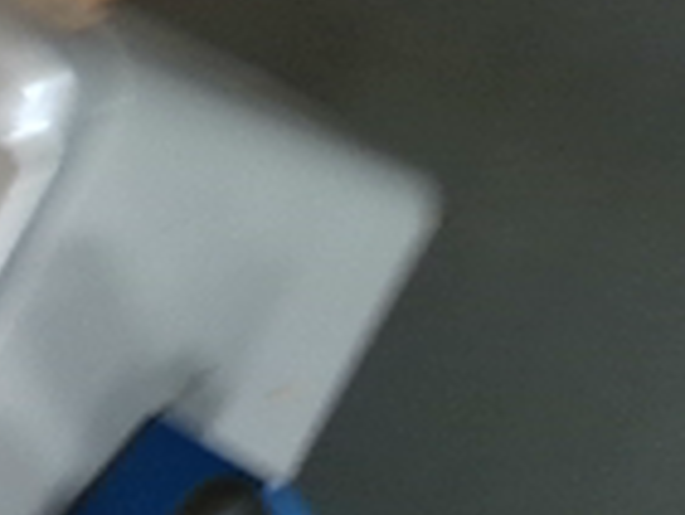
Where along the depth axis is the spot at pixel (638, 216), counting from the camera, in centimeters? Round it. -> 56 centimeters or so.
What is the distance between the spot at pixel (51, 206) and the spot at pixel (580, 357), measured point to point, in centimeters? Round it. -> I'd say 33 centimeters.
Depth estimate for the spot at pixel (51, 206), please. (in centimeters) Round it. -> I'd say 27 centimeters.
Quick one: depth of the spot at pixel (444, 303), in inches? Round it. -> The spot at pixel (444, 303) sits about 23 inches away.
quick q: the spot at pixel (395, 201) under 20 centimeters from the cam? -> Nope.
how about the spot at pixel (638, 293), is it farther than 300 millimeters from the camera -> Yep.
